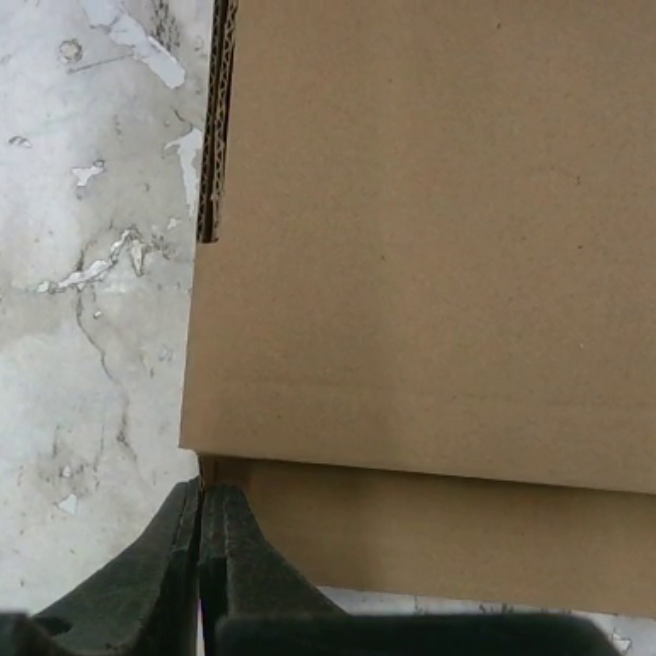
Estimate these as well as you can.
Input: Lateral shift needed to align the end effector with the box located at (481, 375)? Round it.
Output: Right 2 in
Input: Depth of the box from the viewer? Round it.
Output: 5 in
